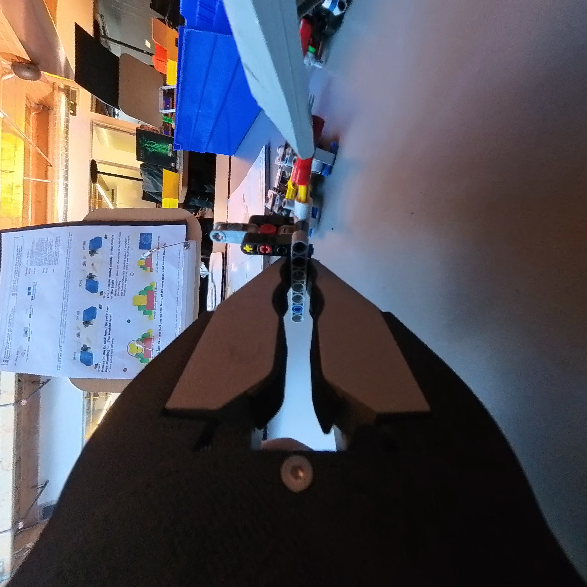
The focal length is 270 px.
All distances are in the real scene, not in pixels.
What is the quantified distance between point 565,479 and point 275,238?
0.131 metres

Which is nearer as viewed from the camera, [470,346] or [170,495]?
[170,495]

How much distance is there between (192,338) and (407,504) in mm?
68

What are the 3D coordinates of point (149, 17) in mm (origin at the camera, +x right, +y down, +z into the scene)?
(-2487, -4756, 4564)

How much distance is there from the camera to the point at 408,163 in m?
0.136

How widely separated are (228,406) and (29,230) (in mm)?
731

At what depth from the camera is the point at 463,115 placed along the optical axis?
4.35 inches

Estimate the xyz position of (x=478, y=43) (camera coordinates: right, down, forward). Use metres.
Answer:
(0.076, -0.102, 0.105)

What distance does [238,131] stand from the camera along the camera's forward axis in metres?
0.417

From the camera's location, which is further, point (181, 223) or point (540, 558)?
point (181, 223)

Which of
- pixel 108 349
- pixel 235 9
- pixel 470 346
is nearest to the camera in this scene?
pixel 235 9

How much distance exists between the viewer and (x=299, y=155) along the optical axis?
95mm

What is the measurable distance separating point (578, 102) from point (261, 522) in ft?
0.449

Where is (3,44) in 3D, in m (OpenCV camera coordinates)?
(-4.756, -4.080, 4.415)

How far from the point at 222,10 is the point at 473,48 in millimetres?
488

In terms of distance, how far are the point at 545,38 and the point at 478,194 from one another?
0.051 metres

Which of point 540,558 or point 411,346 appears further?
point 411,346

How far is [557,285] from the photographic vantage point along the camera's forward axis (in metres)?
0.083

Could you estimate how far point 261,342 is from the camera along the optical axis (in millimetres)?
83

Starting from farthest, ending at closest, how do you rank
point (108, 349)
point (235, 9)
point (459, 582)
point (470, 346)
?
point (108, 349) > point (470, 346) > point (235, 9) > point (459, 582)

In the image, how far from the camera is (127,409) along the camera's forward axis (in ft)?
0.218

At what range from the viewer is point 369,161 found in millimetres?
163

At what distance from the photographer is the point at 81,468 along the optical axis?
0.184 feet
